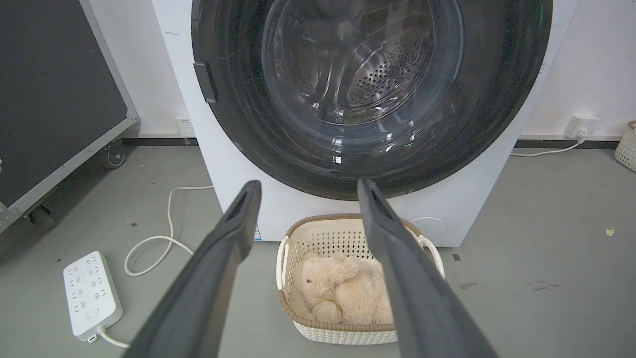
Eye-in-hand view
How broad is the white power strip @ column 96, row 310?
(a) 11 cm
(b) 18 cm
Answer: (a)
Now find how far the white power strip @ column 96, row 310 is from the pale plush toy @ column 339, row 280.
(a) 111 cm
(b) 56 cm
Answer: (b)
How far from the small black latch @ column 201, row 67 is the white washer @ column 464, row 52?
(a) 25 cm
(b) 40 cm
Answer: (b)
